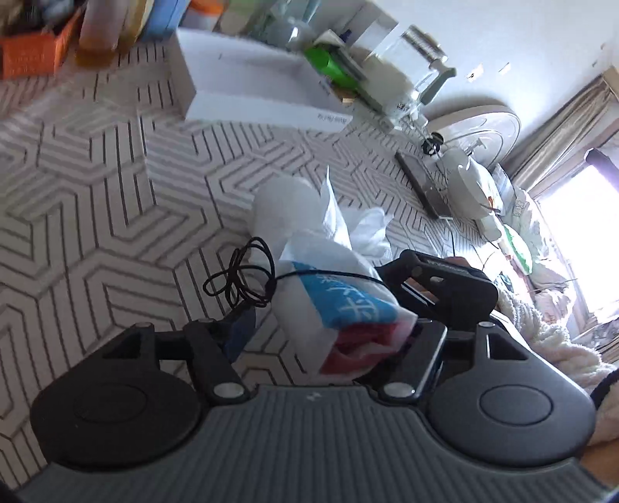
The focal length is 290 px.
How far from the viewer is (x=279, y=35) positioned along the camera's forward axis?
0.471 metres

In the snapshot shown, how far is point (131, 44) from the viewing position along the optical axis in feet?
0.842

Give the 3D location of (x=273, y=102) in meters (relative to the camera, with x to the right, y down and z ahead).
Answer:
(-0.048, -0.169, 0.328)

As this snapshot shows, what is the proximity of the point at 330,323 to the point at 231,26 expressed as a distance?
60.3 centimetres

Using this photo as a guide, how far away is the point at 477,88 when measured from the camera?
3.519 feet

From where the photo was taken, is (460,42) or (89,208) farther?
(460,42)

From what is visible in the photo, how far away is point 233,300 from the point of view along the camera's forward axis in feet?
0.717

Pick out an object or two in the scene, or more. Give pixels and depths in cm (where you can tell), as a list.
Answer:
- white fan (476, 128): 127.7 cm
- orange box (35, 50)
- white flat box (248, 81): 39.8 cm
- dark tablet (422, 182): 54.5 cm
- black cable (244, 279)
- shopping bag (341, 306)

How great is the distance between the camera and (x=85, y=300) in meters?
0.148

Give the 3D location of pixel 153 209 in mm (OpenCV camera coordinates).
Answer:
(-132, -24, 214)

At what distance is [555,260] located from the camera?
1681mm

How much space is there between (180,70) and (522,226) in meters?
2.285

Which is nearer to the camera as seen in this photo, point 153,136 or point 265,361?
point 265,361

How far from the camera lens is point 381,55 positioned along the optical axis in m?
0.609

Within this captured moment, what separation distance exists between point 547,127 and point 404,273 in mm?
3008

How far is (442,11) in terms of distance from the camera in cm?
59.9

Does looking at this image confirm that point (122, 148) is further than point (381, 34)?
No

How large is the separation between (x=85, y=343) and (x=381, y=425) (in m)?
0.187
